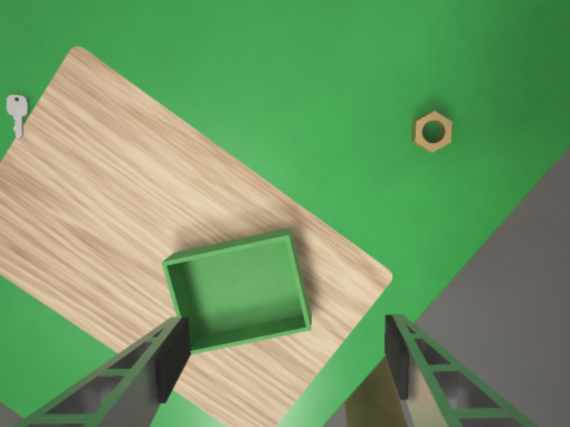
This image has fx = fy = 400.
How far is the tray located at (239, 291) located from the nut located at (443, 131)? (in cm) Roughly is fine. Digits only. 25
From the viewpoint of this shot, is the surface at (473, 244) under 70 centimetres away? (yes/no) Yes
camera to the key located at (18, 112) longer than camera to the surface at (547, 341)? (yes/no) No
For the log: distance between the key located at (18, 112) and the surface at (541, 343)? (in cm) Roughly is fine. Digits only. 145
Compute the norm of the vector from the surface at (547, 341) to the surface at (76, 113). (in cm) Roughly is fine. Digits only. 142
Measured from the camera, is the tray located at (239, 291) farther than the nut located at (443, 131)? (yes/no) Yes
